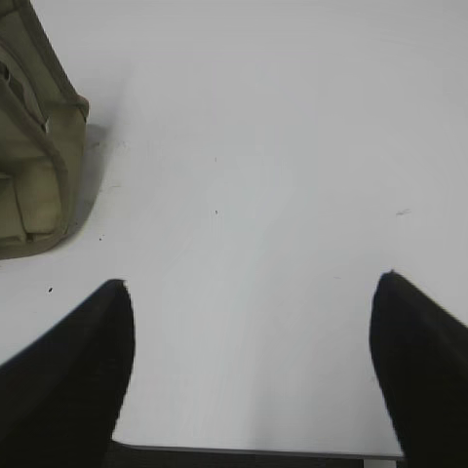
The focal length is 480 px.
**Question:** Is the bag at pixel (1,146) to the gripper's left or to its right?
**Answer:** Left, that's it.

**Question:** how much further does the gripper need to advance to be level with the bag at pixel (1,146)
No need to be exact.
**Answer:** I'd say 23 centimeters.

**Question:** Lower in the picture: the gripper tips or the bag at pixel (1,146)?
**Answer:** In the picture, the gripper tips appear lower than the bag at pixel (1,146).

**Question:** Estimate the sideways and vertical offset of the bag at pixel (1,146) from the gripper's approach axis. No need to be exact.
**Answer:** The gripper should go 17 centimeters left and 2 centimeters down.

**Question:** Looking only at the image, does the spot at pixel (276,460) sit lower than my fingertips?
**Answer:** Yes.

